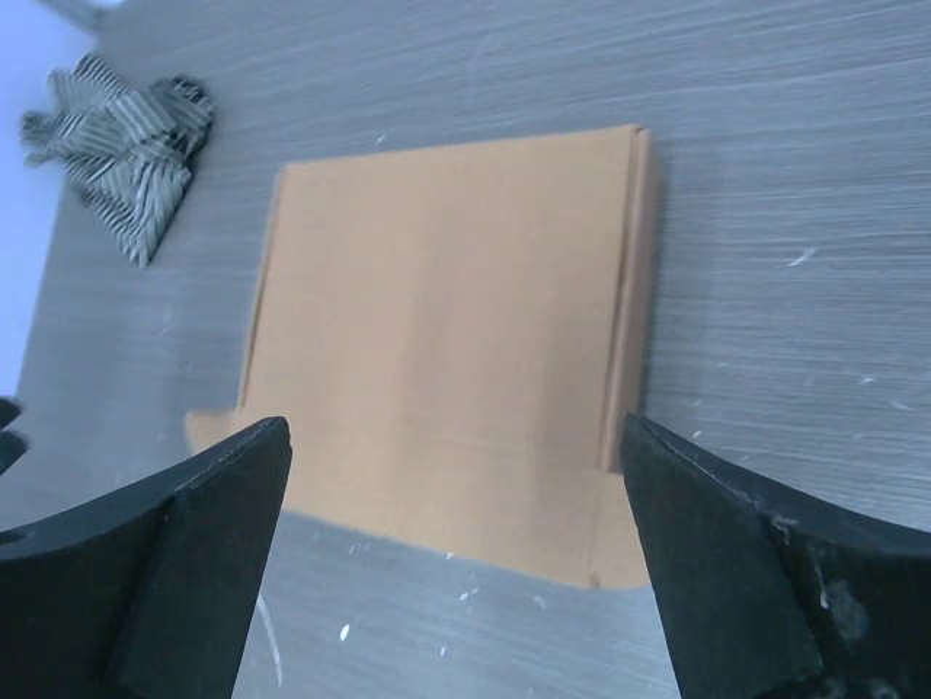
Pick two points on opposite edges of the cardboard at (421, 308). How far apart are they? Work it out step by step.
True size ≈ 23.5 cm
Opposite edges: (416, 543), (426, 149)
Apparent size = sqrt((426 - 416)^2 + (543 - 149)^2) = 394 px
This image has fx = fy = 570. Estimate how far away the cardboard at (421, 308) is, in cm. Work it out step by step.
Depth = focal length * true size / apparent size = 570 * 23.5 / 394 = 34.0 cm
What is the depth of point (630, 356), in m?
0.30
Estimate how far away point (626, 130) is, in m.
0.30
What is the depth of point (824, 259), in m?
0.30
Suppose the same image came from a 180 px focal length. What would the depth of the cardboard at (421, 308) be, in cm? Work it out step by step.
Depth = focal length * true size / apparent size = 180 * 23.5 / 394 = 10.7 cm
